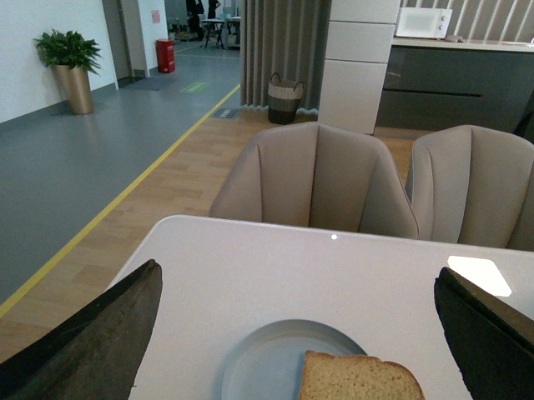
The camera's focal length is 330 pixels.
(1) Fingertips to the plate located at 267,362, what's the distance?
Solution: That's about 38.4cm.
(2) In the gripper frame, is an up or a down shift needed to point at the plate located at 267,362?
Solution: It's down.
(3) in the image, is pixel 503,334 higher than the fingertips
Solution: No.
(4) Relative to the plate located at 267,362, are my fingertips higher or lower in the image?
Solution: The fingertips are higher in the image.
